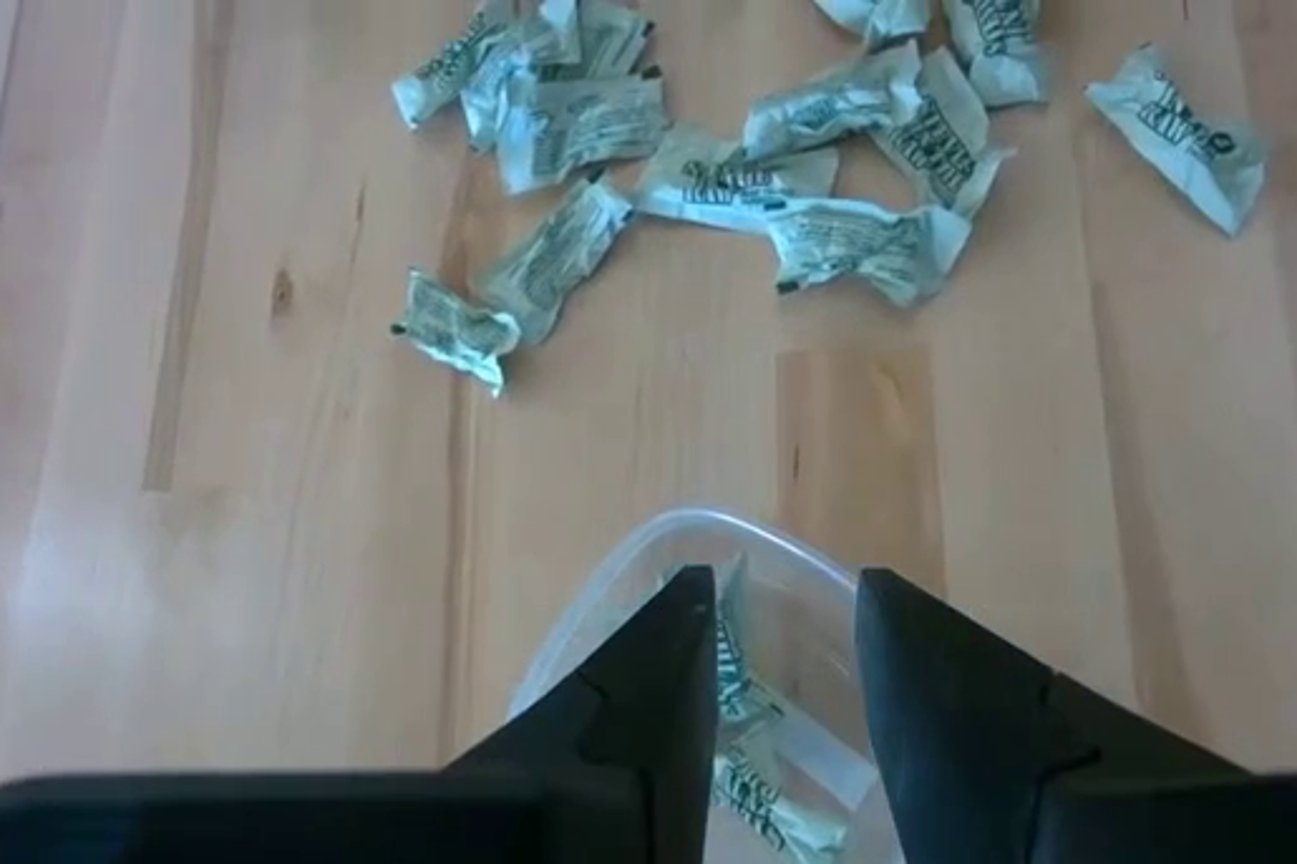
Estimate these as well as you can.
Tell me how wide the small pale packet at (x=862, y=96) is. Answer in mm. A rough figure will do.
19 mm

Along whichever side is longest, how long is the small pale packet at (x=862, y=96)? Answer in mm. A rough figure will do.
51 mm

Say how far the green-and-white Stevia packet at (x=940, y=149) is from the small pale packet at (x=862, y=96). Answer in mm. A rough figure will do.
27 mm

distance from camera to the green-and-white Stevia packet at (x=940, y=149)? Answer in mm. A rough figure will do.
233 mm

